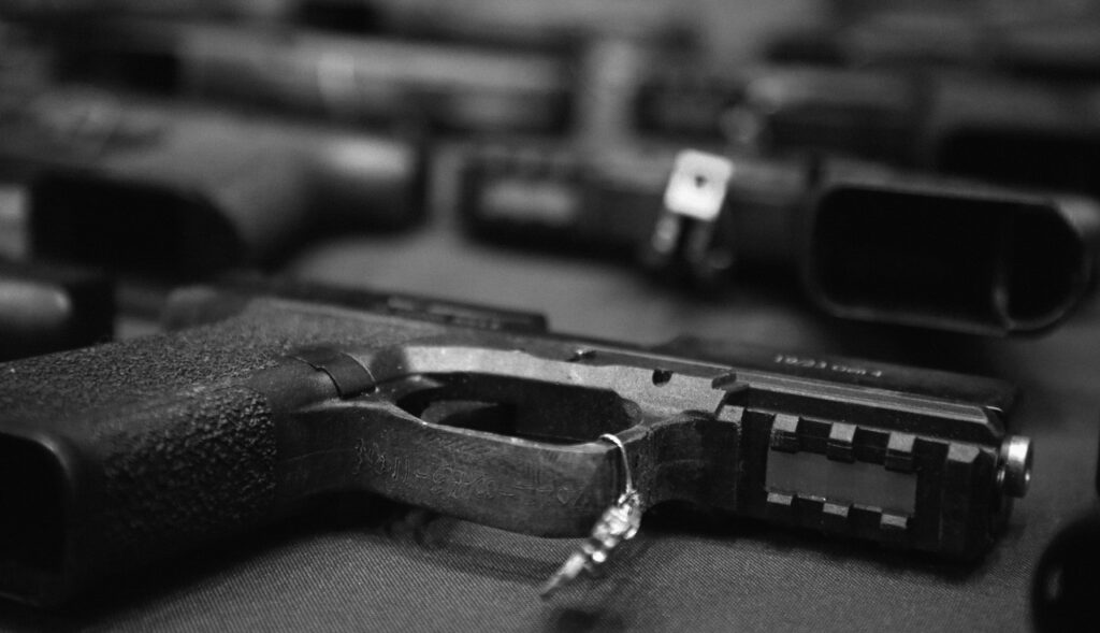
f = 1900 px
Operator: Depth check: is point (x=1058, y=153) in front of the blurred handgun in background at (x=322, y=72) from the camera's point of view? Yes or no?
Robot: yes
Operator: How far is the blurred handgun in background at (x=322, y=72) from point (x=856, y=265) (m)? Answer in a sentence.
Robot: In the real scene, the blurred handgun in background at (x=322, y=72) and point (x=856, y=265) are separated by 0.226 meters, point to point.
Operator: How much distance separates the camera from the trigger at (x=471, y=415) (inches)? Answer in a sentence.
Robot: From the lens, the trigger at (x=471, y=415) is about 13.6 inches away.
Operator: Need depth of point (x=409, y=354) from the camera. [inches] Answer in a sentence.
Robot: The distance between the lens and point (x=409, y=354) is 13.6 inches.
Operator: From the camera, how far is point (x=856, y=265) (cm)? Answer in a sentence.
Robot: Point (x=856, y=265) sits 40.3 centimeters from the camera.
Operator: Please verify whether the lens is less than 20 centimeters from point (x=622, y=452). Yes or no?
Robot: no
